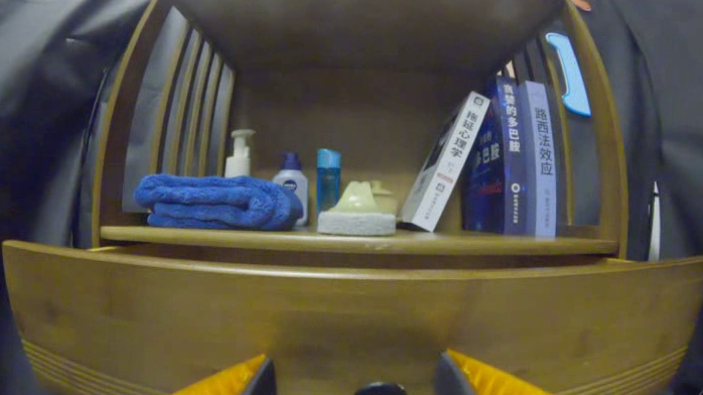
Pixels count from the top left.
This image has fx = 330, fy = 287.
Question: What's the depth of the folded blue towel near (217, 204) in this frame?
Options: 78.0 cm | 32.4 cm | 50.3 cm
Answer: 32.4 cm

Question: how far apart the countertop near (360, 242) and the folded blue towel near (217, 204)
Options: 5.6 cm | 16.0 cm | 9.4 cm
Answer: 16.0 cm

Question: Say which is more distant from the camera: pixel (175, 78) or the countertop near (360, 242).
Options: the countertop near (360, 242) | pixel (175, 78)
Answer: pixel (175, 78)

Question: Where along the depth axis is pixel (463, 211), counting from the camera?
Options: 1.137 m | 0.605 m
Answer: 0.605 m

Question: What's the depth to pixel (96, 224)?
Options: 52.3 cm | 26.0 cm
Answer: 26.0 cm

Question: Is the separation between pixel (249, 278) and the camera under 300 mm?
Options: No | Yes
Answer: Yes

